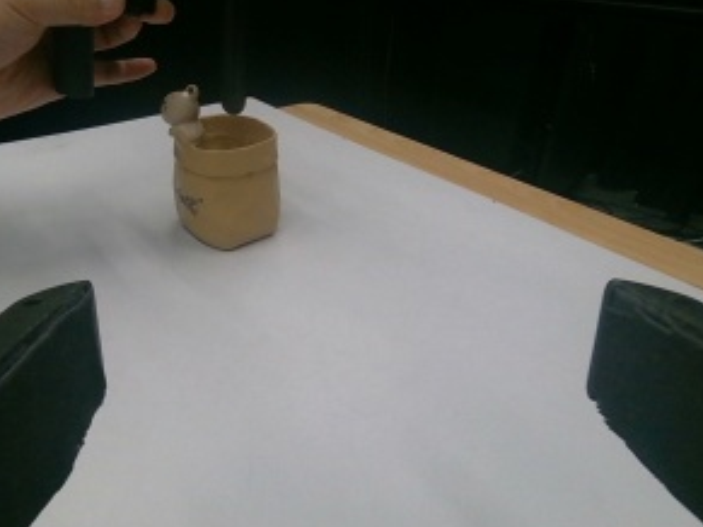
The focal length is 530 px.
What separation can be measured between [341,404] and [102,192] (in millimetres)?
309

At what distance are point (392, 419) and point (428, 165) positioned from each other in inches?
14.71

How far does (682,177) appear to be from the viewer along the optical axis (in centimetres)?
189.4

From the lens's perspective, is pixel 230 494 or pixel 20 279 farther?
pixel 20 279

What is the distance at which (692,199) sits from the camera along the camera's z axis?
1.906 meters

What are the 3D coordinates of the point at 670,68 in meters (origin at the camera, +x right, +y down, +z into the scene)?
(0.991, -0.611, 1.755)

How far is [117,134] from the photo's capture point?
0.565 metres

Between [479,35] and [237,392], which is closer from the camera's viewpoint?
[237,392]

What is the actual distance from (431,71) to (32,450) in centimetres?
157.8

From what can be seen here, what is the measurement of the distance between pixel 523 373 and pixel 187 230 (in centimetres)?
25.5

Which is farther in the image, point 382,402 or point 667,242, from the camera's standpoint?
point 667,242

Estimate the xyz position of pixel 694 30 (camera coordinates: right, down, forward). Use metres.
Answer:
(0.585, -0.401, 0.967)

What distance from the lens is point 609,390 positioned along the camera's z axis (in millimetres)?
91

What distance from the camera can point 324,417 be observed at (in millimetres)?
254

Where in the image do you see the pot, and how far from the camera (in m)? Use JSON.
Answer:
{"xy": [225, 187], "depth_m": 0.348}

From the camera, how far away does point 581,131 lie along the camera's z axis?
1675 mm

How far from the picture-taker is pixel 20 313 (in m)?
0.074

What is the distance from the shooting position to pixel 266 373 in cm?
27.5
